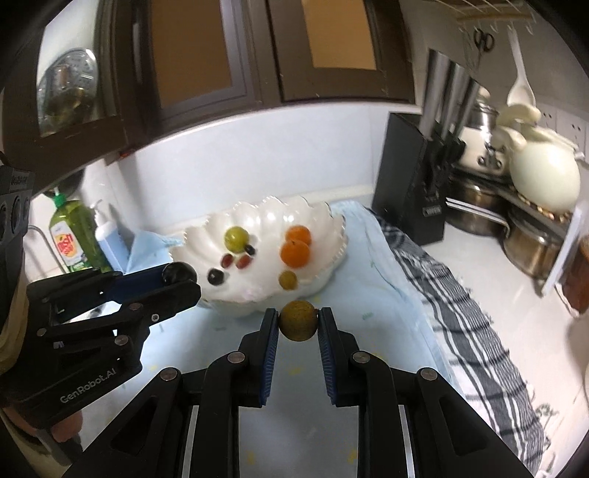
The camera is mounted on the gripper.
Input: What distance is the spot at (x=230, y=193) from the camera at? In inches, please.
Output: Close to 17.9 inches.
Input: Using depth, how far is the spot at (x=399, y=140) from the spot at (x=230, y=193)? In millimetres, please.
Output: I get 345 millimetres.
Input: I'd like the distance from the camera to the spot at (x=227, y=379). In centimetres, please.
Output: Around 6.6 centimetres.
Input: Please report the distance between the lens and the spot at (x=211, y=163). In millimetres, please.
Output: Depth: 410 millimetres.
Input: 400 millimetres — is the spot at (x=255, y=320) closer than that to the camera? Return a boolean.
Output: True
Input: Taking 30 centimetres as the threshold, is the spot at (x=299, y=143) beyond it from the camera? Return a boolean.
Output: True
